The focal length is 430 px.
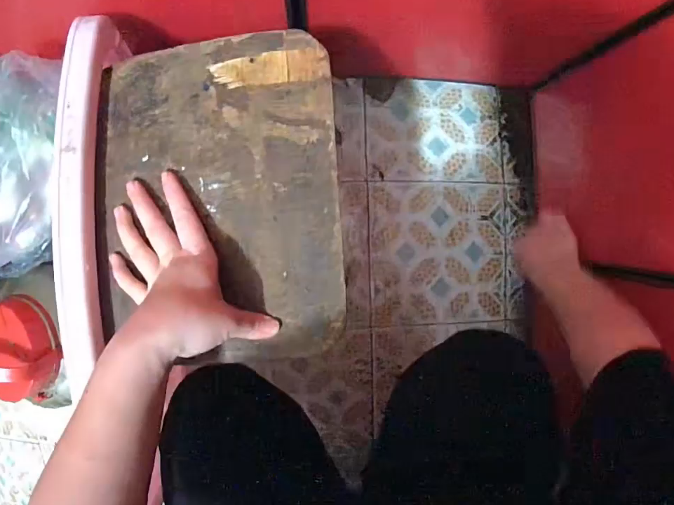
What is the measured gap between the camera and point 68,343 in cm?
31.2

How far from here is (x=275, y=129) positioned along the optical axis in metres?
0.348

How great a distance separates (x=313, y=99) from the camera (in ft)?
1.139

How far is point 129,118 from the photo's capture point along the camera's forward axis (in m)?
0.345

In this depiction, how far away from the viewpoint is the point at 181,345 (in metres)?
0.275

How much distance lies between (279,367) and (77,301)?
1.568 ft

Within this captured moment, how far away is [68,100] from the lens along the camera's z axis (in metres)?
0.309

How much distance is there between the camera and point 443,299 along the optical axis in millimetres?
741

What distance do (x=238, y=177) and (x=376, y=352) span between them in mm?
480

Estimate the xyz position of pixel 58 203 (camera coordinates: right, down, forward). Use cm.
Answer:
(-23.6, -4.9, 31.0)

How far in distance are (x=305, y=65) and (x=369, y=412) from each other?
60.2cm

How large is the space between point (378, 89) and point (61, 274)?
0.589m

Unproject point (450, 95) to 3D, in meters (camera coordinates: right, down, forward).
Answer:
(0.199, -0.288, 0.723)

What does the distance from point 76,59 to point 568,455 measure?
2.591 ft

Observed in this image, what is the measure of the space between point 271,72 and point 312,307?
20.5 centimetres

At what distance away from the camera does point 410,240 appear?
73.8 centimetres

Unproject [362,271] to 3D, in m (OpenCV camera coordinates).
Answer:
(0.044, 0.032, 0.738)

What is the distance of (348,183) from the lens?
72.8cm
